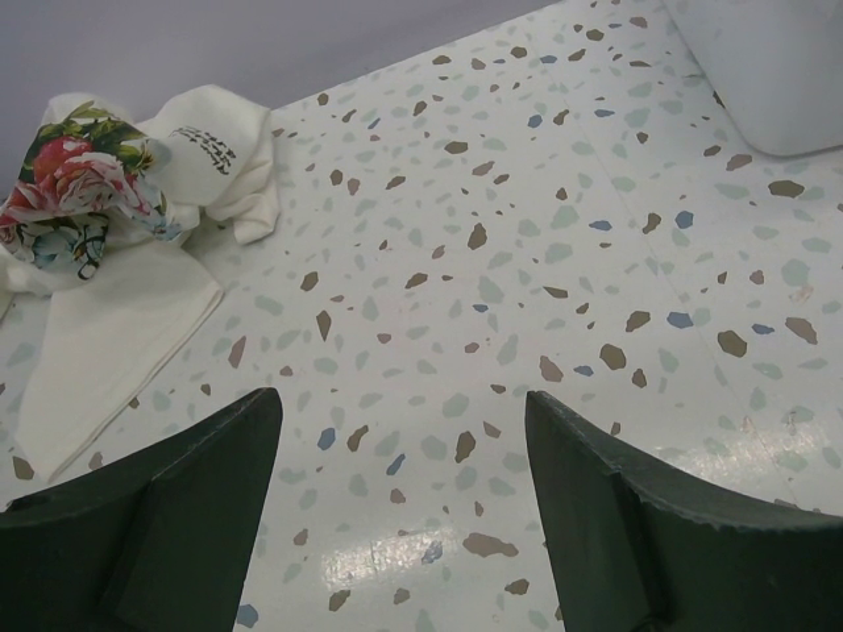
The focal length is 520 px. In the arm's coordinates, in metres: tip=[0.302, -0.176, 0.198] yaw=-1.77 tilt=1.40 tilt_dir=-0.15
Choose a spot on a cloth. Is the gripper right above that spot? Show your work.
Cloth: pixel (112, 191)
Going straight down, the gripper lands at: (494, 519)
Gap right in the image ~ -0.245 m
Gap up in the image ~ 0.214 m
Image right, in the arm's axes = (cos(yaw), sin(yaw)) = (cos(-1.77), sin(-1.77)) = (-0.198, -0.980)
Image up, in the arm's axes = (-sin(yaw), cos(yaw)) = (0.980, -0.198)
Move = gap right * image right + gap up * image up = -0.245 * (-0.198, -0.980) + 0.214 * (0.980, -0.198) = (0.258, 0.198) m
Target = tip + move = (0.302, -0.176) + (0.258, 0.198) = (0.560, 0.022) m
Length of the move = sqrt(0.258**2 + 0.198**2) = 0.325 m
Lined up (within 0.02 m)? 0.325 >= 0.02, so no
